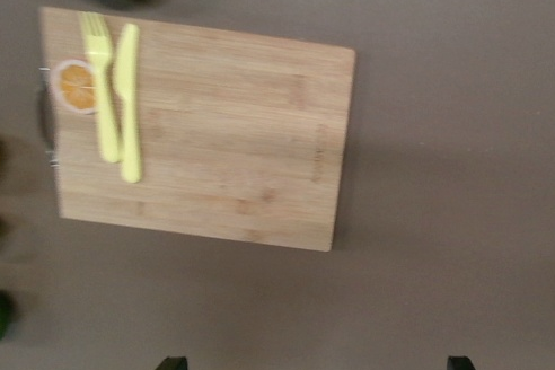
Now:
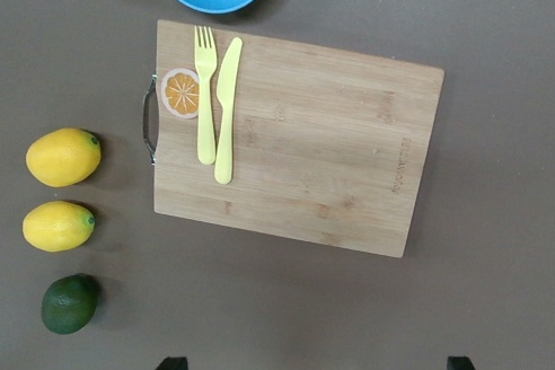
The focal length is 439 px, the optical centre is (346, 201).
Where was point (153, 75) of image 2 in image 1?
[44, 67]
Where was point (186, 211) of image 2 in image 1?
[97, 214]
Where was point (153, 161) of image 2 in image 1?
[55, 162]
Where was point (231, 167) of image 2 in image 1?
[140, 164]
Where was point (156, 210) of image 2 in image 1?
[64, 215]
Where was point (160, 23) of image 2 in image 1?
[44, 10]
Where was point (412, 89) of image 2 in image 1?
[323, 72]
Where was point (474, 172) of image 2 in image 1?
[397, 156]
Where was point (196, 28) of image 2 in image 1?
[85, 15]
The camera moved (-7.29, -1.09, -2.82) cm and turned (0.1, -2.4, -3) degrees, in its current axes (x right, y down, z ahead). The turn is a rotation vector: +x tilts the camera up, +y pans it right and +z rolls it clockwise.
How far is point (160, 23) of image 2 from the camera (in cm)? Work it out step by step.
In image 1: (44, 10)
Lens distortion: small
Corrected for the turn = (44, 10) rotated by (-0.1, 2.4, 3) degrees = (81, 1)
Parallax in x = 81 − 160 = -79 px
Pixels from centre = 81 − 346 = -265 px
Depth = (focal length × move right − pixels from centre × move ahead) ÷ parallax = (439 × (-7.29) − (-265) × (-2.82)) ÷ (-79) = (-3200.31 − 747.3) ÷ (-79) = -3947.61 ÷ (-79) = 50.0 cm
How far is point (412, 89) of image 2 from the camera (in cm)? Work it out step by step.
In image 1: (323, 72)
Lens distortion: small
Corrected for the turn = (323, 72) rotated by (-0.1, 2.4, 3) degrees = (348, 72)
Parallax in x = 348 − 412 = -64 px
Pixels from centre = 348 − 346 = 2 px
Depth = (focal length × move right − pixels from centre × move ahead) ÷ parallax = (439 × (-7.29) − 2 × (-2.82)) ÷ (-64) = (-3200.31 − (-5.64)) ÷ (-64) = -3194.67 ÷ (-64) = 49.9 cm
